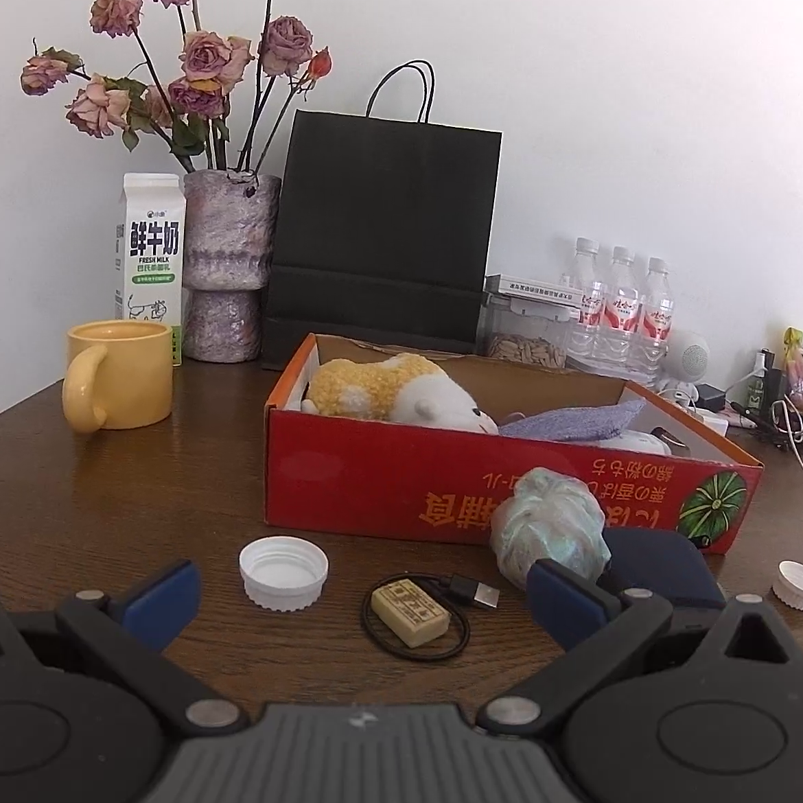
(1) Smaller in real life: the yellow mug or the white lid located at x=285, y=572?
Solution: the white lid
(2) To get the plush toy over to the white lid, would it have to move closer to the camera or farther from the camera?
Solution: closer
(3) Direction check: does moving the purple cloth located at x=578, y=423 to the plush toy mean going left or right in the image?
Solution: left
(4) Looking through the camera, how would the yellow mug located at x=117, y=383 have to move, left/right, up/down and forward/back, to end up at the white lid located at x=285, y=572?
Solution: right 6.3 inches; down 4.1 inches; back 5.8 inches
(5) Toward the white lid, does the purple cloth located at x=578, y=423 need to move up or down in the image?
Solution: down
